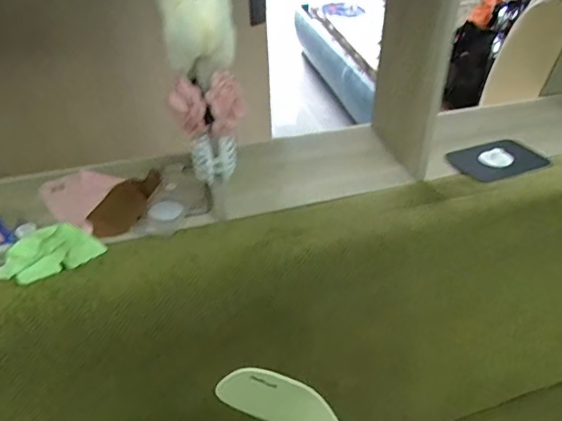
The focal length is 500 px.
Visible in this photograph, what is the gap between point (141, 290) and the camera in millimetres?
700

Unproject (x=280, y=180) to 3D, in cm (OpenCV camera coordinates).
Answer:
(0.0, -5.8, 97.4)

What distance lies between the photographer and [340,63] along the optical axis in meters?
2.61

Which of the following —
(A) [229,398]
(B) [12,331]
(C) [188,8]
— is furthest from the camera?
(B) [12,331]

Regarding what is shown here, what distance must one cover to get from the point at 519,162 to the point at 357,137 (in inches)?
12.64

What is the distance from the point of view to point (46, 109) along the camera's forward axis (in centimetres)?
106.7

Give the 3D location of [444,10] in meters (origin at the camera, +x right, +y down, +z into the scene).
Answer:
(0.247, -0.304, 0.746)

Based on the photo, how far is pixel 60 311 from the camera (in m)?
0.68

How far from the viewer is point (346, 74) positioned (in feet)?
8.49

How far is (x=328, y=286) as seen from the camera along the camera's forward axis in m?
0.76

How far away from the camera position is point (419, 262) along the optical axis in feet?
2.65

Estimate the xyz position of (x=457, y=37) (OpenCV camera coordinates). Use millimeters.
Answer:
(699, -687, 1945)

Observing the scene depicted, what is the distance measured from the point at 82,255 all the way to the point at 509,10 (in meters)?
2.25

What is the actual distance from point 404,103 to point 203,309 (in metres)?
0.54

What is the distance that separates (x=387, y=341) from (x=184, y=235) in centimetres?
37.0

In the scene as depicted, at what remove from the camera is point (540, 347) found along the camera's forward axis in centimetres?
99.1

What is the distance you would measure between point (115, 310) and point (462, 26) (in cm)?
179.0

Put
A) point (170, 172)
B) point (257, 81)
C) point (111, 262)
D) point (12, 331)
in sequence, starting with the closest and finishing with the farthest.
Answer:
point (12, 331) → point (111, 262) → point (170, 172) → point (257, 81)

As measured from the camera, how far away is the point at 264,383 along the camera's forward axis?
0.52m

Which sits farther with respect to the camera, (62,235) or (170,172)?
(170,172)

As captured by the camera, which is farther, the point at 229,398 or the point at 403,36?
the point at 403,36

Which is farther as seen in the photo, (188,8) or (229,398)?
(188,8)

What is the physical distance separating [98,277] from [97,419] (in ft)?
0.67
